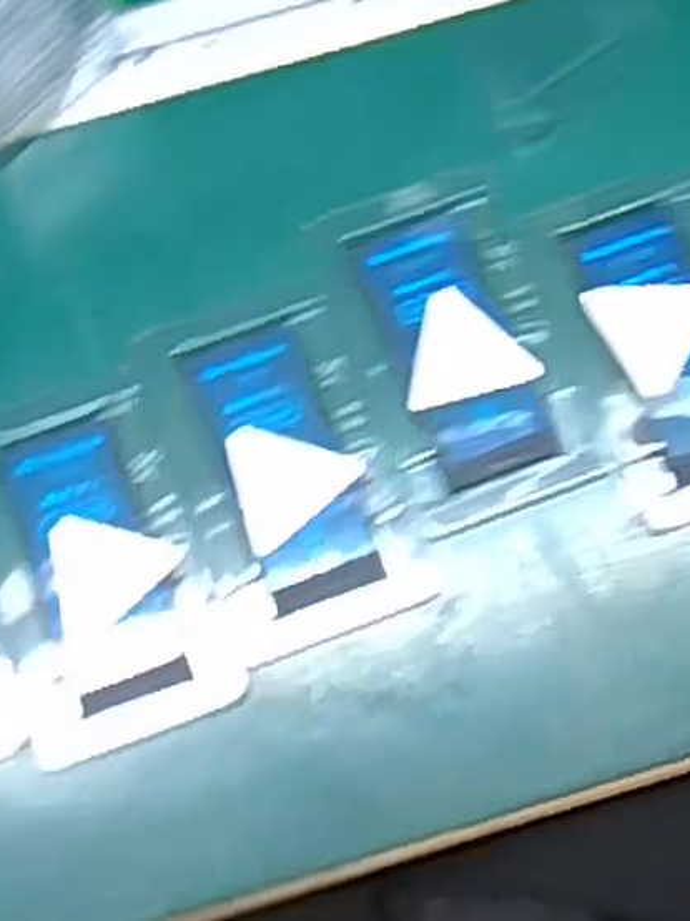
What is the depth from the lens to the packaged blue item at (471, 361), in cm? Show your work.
Opposite edges: (411, 185), (520, 510)
Physical size across the line of sight ≈ 12.6 cm
Size in pixels = √((520 - 411)² + (510 - 185)²) = 343 px
Focal length ≈ 1200 px
Depth = focal length × physical size / size in pixels = 1200 × 12.6 / 343 = 44.1 cm
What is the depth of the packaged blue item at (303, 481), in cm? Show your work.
Opposite edges: (216, 313), (346, 635)
Physical size across the line of sight ≈ 12.5 cm
Size in pixels = √((346 - 216)² + (635 - 313)²) = 347 px
Depth = focal length × physical size / size in pixels = 1200 × 12.5 / 347 = 43.2 cm
